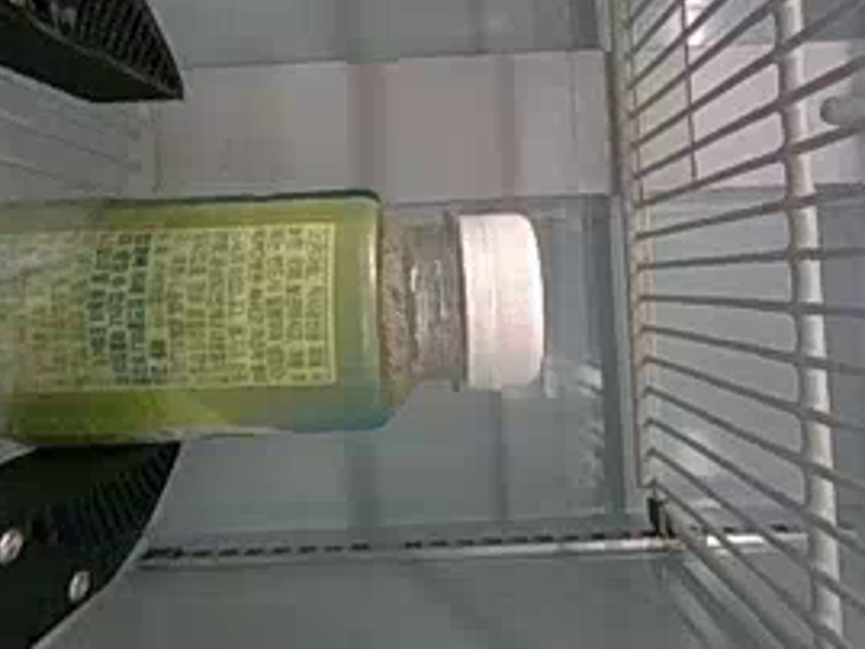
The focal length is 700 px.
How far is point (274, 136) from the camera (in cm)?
40.3
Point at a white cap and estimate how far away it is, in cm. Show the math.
Position in the image: (500, 242)
Endpoints: (499, 218), (507, 388)
Size in the image = √((507 - 499)² + (388 - 218)²) = 170 px
Physical size ≈ 3.7 cm
Depth = focal length × physical size / size in the image = 700 × 3.7 / 170 = 15.2 cm
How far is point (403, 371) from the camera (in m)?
0.145
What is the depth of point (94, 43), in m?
0.150
